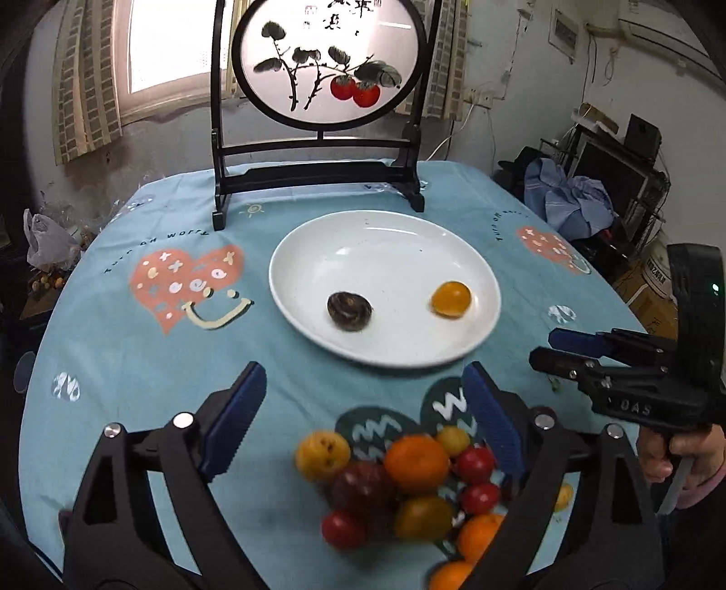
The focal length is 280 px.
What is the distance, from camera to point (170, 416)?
0.17 meters

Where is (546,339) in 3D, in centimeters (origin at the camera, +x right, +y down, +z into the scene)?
(22.3, 6.3, 28.1)

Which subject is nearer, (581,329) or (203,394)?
(203,394)

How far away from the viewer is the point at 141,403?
0.566 ft

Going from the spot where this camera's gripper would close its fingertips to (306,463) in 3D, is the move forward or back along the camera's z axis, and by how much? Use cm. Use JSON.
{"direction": "forward", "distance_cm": 2.3}

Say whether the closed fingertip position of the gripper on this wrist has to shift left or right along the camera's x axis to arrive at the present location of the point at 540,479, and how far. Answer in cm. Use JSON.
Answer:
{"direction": "right", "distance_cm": 4.5}

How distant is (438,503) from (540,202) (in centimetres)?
117.0

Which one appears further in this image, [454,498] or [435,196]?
[435,196]

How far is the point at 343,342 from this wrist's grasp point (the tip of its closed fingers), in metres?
0.12

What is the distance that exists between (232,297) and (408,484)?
245mm

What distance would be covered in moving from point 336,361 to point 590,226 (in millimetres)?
1064

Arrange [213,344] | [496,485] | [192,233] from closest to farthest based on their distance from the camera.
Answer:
[496,485]
[213,344]
[192,233]

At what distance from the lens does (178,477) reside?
47 mm

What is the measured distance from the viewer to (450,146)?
3.590 ft

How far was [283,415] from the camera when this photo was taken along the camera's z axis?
0.20 meters

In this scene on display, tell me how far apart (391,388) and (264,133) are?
39.70 inches

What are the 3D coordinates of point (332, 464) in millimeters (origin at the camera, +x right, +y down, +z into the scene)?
(-20, 114, 154)

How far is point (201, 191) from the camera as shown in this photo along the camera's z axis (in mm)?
466

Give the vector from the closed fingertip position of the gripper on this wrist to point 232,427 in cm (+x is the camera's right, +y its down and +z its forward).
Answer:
(-4.4, 1.3, -5.2)

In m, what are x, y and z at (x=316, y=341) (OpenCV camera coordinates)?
(-0.037, 0.042, 0.216)

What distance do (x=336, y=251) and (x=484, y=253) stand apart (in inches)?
8.72

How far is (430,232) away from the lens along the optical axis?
1.258 feet

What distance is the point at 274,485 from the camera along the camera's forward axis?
0.16 m

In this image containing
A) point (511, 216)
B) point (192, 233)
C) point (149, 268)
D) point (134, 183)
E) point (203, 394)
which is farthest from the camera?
point (134, 183)

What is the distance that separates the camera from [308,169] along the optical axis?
44.4cm

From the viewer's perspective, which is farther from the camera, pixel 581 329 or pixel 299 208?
pixel 299 208

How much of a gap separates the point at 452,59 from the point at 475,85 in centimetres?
28.8
